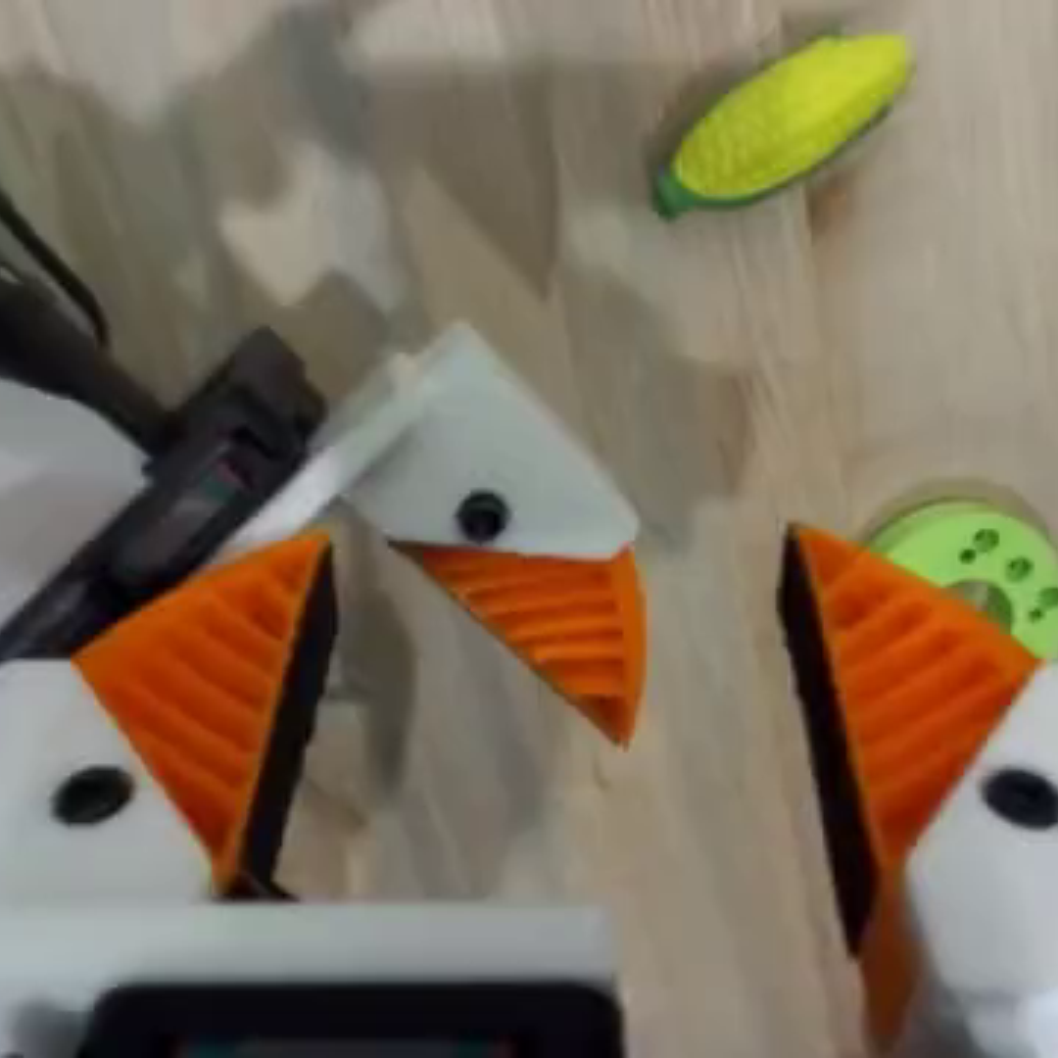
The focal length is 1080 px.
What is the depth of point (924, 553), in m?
0.402
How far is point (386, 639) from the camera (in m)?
0.418
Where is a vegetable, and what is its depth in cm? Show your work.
Location: (783, 119)
Endpoints: (749, 77), (813, 172)
Apparent span = sqrt((813 - 749)**2 + (172 - 77)**2) = 115 px
Actual span ~ 3.6 cm
Depth = focal length * actual span / apparent span = 1080 * 3.6 / 115 = 33.8 cm
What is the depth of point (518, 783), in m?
0.444
